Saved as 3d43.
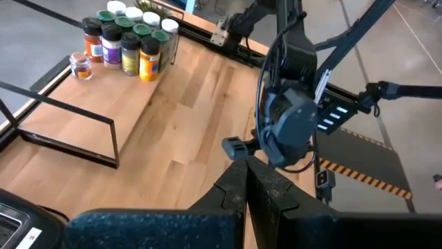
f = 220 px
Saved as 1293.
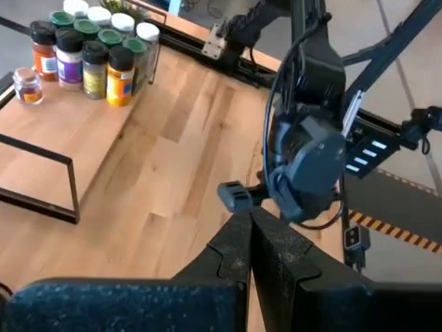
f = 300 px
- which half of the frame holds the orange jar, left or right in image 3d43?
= left
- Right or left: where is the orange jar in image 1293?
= left
